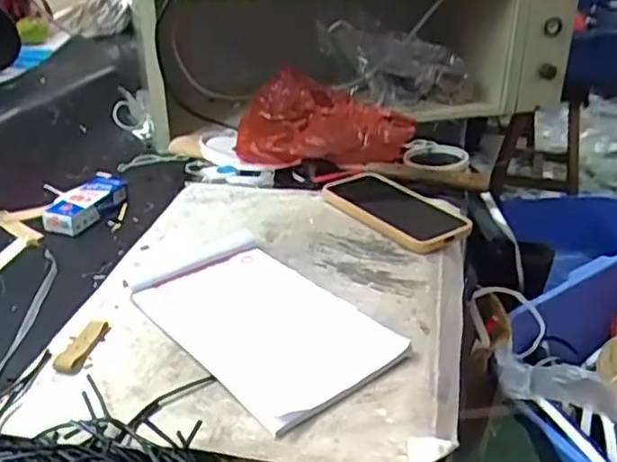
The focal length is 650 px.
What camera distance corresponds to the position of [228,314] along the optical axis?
0.601m

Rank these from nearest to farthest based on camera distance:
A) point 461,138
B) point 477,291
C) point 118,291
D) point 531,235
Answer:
point 118,291
point 477,291
point 461,138
point 531,235

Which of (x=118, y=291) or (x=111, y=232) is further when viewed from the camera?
(x=111, y=232)

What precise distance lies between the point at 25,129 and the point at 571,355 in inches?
29.76

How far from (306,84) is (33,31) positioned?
2.078ft

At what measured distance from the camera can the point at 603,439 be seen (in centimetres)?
63.2

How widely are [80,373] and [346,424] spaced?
7.73 inches

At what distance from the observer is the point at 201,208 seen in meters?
0.723

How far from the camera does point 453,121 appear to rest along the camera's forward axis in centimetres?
106.7

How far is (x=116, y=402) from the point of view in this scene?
450mm

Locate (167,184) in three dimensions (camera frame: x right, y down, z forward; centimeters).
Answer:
(-18.4, -6.1, 85.3)

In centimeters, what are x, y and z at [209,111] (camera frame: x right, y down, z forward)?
(-17.6, -21.1, 115.2)

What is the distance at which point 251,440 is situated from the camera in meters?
0.413

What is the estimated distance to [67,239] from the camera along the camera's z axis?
0.716 meters

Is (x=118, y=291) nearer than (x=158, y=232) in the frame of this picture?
Yes

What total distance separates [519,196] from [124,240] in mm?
1617

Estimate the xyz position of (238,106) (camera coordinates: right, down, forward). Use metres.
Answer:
(-0.122, -0.218, 1.140)

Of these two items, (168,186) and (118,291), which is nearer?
(118,291)

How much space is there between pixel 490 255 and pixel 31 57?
0.874 m

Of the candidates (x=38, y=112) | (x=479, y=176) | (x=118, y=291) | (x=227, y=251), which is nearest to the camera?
(x=118, y=291)

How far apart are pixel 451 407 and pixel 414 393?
0.087 feet

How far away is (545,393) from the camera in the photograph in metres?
0.635

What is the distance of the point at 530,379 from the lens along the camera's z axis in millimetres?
640
